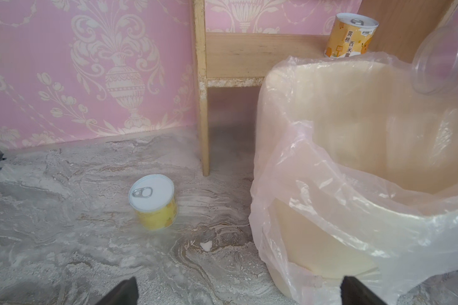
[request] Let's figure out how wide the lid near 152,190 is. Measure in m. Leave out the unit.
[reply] 0.074
